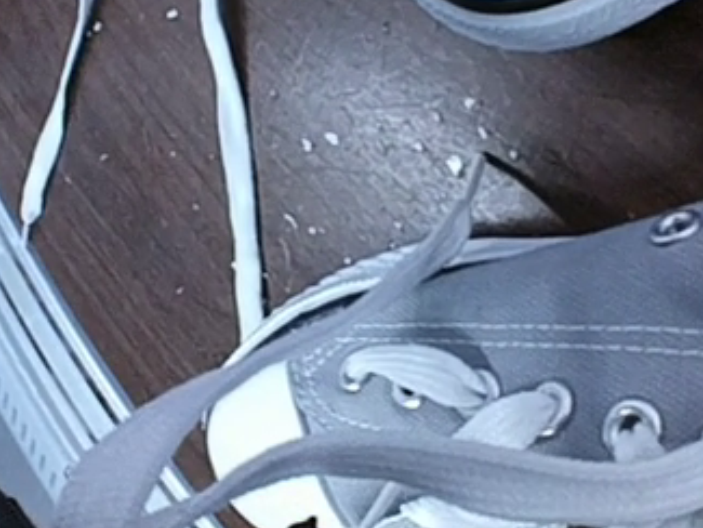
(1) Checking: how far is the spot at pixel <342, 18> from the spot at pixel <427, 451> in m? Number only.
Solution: 0.137
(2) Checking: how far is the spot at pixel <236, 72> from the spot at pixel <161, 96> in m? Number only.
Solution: 0.042
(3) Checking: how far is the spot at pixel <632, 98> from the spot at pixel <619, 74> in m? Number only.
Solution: 0.006
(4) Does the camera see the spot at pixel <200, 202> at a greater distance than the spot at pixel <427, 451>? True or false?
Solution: true
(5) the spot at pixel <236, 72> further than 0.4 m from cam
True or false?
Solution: false
